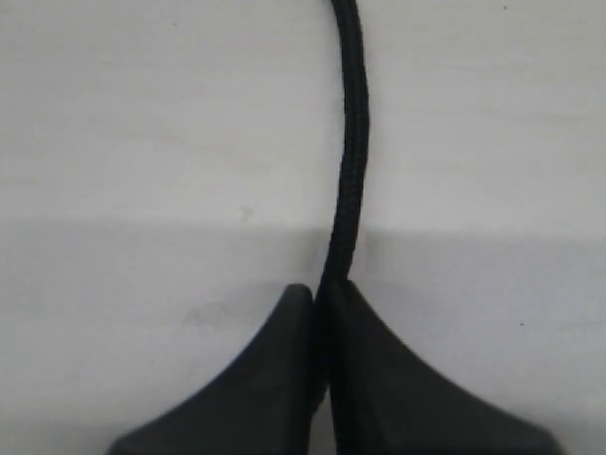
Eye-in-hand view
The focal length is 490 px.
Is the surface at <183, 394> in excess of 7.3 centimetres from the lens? Yes.
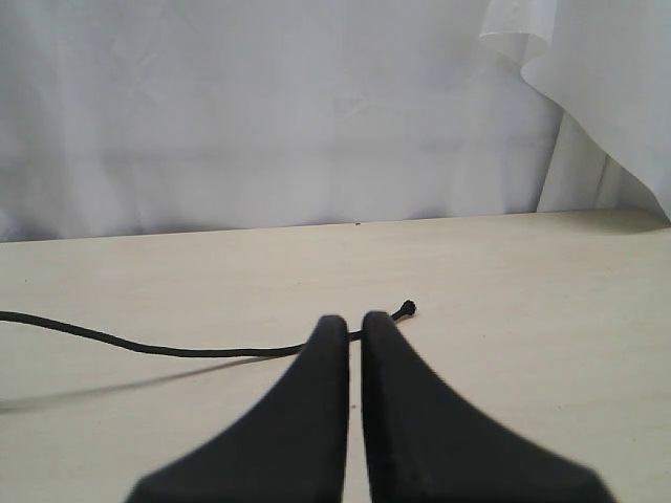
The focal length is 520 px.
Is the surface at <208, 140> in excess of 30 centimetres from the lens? Yes.
